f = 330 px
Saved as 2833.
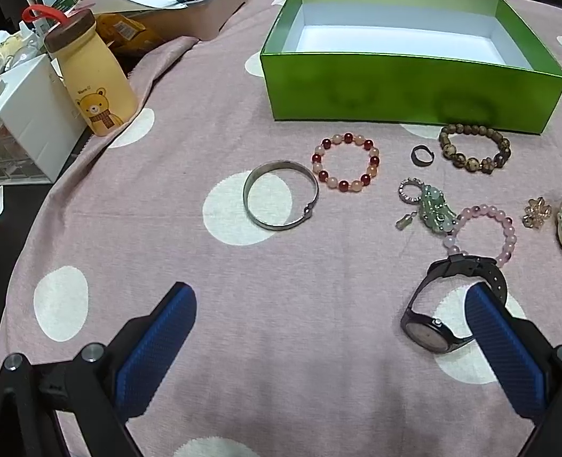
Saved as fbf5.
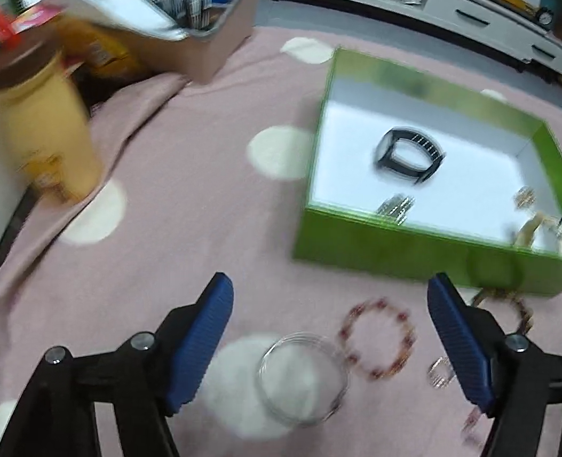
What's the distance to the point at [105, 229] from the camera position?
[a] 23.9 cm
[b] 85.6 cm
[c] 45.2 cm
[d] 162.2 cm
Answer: a
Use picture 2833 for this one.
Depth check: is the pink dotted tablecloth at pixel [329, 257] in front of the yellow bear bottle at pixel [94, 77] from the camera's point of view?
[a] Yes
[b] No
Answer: a
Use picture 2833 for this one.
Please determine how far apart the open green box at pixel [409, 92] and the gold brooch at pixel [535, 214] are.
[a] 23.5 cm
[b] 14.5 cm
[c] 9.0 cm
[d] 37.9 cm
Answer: b
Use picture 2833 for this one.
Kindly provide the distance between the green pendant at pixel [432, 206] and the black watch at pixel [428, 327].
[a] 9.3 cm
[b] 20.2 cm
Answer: a
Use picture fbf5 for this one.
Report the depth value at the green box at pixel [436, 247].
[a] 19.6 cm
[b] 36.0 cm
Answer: a
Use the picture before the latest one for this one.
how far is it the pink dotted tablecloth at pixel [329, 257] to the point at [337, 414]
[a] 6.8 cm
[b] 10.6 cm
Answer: b
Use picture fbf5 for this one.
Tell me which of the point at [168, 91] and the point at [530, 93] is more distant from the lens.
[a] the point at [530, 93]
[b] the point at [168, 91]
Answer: a
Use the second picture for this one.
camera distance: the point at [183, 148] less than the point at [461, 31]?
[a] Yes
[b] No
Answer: a
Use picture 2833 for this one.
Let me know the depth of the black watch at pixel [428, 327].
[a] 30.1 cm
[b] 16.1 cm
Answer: b
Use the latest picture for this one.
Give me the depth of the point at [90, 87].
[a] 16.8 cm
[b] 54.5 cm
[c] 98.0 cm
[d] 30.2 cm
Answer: d
